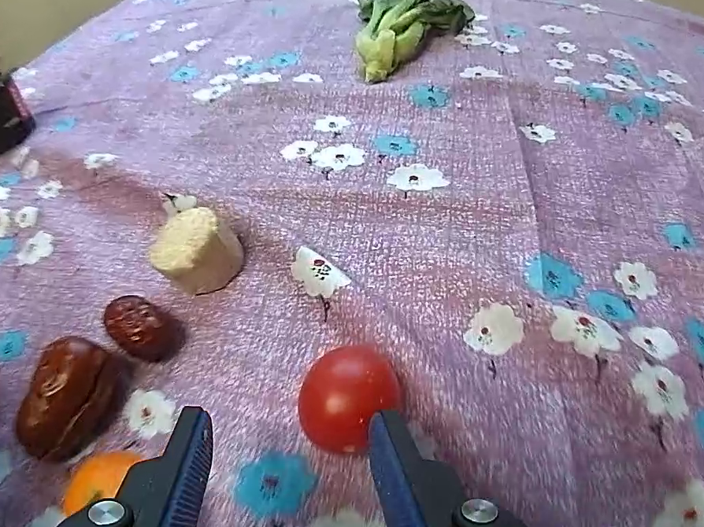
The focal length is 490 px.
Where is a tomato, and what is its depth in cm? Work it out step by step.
Position in the image: (348, 396)
Edge pixels: (309, 439), (386, 354)
Apparent size = √((386 - 309)² + (439 - 354)²) = 115 px
Real size ≈ 3.3 cm
Depth = focal length × real size / apparent size = 490 × 3.3 / 115 = 14.1 cm
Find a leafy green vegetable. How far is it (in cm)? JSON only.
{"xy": [399, 27], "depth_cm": 29.6}
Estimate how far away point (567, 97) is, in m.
0.247
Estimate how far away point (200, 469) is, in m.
0.103
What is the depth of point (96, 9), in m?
1.314
